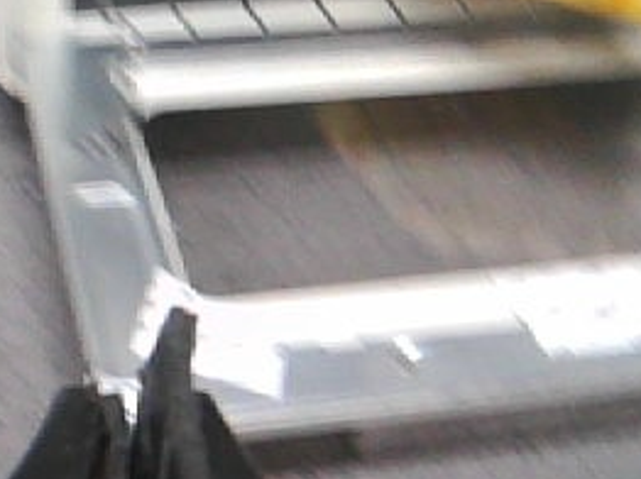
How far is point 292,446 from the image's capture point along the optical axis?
13.53 inches

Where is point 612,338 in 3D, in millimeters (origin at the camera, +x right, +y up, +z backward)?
(79, -27, -346)

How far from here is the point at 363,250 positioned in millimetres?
408

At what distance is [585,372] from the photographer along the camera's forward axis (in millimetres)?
337

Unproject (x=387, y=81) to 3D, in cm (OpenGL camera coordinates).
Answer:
(2.3, 5.4, -41.6)

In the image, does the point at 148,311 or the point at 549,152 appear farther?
the point at 549,152

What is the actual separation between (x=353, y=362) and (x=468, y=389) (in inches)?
1.20

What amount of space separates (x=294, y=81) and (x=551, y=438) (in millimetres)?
140

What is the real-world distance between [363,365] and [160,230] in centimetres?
7.1

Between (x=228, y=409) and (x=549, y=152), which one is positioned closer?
(x=228, y=409)

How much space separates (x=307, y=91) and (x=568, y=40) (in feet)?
0.338

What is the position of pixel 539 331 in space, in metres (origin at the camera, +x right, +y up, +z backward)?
(0.059, -0.025, -0.343)

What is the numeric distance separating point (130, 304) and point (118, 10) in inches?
5.30

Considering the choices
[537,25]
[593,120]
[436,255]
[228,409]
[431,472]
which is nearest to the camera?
[228,409]

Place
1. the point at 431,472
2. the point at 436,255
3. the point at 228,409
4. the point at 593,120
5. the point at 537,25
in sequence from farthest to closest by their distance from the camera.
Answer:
the point at 593,120 > the point at 537,25 > the point at 436,255 > the point at 431,472 > the point at 228,409

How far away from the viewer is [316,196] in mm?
424

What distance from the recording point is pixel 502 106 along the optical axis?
48.1 centimetres

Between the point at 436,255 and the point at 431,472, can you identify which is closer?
the point at 431,472

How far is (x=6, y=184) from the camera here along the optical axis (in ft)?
1.325

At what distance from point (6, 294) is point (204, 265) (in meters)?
0.066

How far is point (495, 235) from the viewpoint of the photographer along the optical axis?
1.391 feet

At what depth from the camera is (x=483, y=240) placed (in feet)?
1.384

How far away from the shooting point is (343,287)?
0.394 meters
